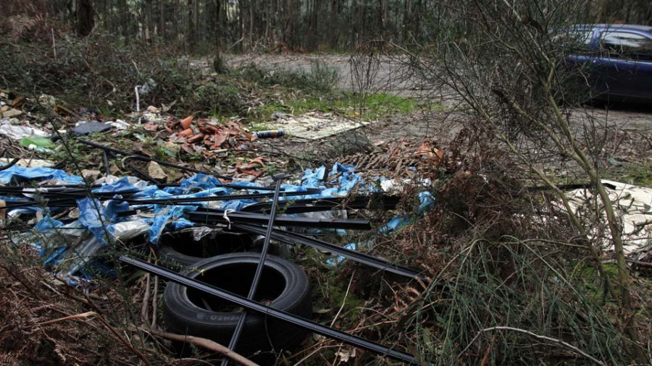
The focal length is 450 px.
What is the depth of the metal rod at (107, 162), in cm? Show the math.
Edges: (104, 150), (108, 175)
Physical size ≈ 27.5 cm
Apparent size = √((108 − 104)² + (175 − 150)²) = 25 px
Distance from the camera = focal length × physical size ÷ apparent size = 450 × 27.5 ÷ 25 = 495.0 cm
